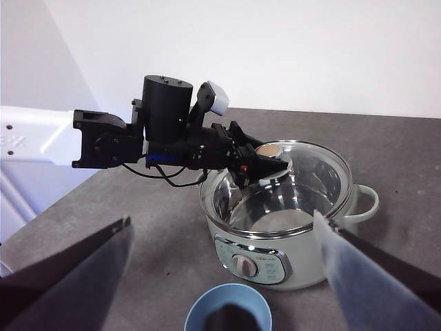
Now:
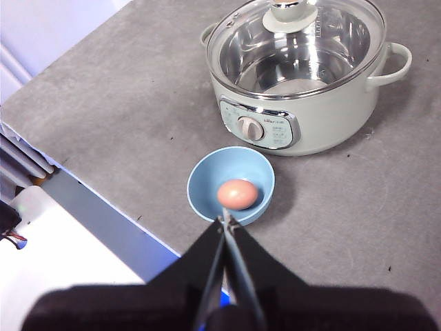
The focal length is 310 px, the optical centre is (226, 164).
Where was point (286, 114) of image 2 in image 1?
[276, 251]
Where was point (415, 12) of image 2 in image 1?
[377, 149]
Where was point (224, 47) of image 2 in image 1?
[216, 190]
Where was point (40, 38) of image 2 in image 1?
[46, 174]
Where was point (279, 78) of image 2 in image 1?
[267, 211]
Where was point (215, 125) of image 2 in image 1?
[210, 259]
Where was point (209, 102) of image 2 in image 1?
[204, 234]
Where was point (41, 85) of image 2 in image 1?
[44, 222]
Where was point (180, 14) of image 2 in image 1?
hidden
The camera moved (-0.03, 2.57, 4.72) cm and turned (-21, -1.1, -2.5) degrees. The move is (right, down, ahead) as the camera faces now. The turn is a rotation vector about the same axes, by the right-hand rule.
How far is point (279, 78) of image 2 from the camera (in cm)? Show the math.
Same point in image 1: (267, 211)
Lens distortion: small
With the camera's turn undone = (267, 211) rotated by (21, 1.1, 2.5) degrees = (274, 98)
Parallax in y = 98 − 78 = 20 px
Pixels from centre = 98 − 164 = -66 px
Depth = (focal length × move down − pixels from centre × move ahead) ÷ parallax = (310 × 2.57 − (-66) × 4.72) ÷ 20 = (796.7 − (-311.52)) ÷ 20 = 1108.22 ÷ 20 = 55.4 cm
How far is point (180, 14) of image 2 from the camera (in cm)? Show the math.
Same point in image 1: hidden, so can't triangulate
Estimated depth ≈ 79.6 cm
